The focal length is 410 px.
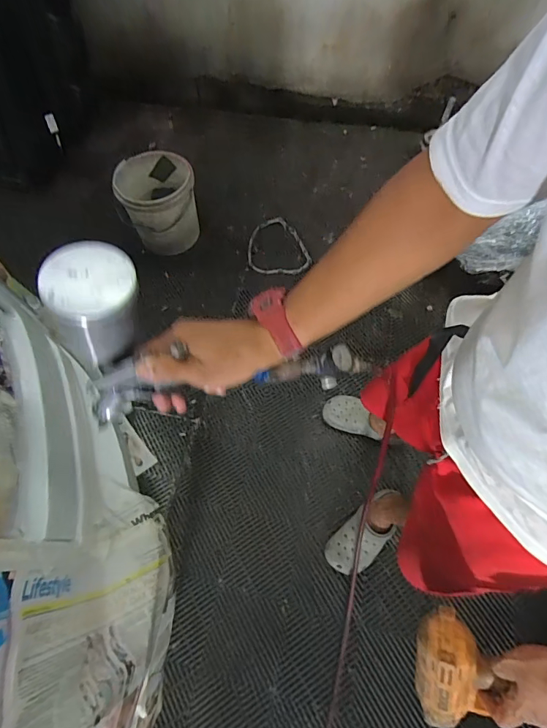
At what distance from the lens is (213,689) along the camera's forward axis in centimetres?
112.5

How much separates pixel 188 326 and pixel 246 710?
115.8 cm

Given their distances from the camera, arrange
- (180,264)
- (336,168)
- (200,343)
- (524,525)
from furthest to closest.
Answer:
(336,168), (180,264), (524,525), (200,343)

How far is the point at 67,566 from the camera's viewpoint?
508mm

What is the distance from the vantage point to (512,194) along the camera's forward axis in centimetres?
30.9

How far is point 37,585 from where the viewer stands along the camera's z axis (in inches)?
17.32

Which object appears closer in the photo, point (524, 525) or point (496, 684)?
point (524, 525)

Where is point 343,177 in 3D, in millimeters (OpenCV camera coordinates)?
(342, -923, 1988)

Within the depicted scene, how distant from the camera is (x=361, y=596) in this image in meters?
1.228

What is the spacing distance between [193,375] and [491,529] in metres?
0.423

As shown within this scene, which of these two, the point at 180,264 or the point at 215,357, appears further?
the point at 180,264

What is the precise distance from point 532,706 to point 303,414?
975 millimetres

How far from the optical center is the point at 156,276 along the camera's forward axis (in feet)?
5.263

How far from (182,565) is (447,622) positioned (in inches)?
32.77

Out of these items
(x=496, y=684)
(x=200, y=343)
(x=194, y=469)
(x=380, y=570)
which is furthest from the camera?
(x=194, y=469)

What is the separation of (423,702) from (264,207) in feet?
5.399

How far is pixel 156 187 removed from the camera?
165.1cm

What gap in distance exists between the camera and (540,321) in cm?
29.3

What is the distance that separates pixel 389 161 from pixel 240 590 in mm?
1906

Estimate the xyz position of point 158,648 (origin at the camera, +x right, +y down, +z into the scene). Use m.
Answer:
(-0.200, 0.487, 0.734)

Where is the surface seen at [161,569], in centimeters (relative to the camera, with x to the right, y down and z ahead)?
(-17.7, 32.2, 66.4)

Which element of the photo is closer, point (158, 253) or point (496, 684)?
point (496, 684)

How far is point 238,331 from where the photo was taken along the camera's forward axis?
0.414m
